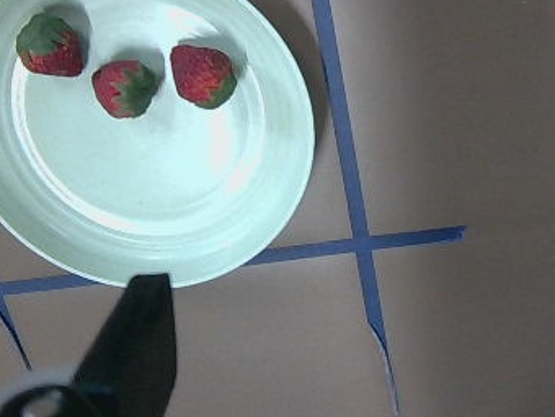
For the plate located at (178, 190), what's the left/right correction for the gripper? Roughly is fine. Don't use digits.
left by eleven centimetres

What planar nudge makes the fingers point straight at the strawberry located at (204, 79)? Roughly is fine. Don't use digits.
left by nine centimetres; up by zero centimetres

How far is the plate beyond where the jaws currently end, along the gripper axis? Roughly is fine. Don't use digits.
twenty-seven centimetres

How much more forward travel do the fingers need to be level with the strawberry located at (204, 79)? Roughly is fine. Don't use digits.
twenty-three centimetres

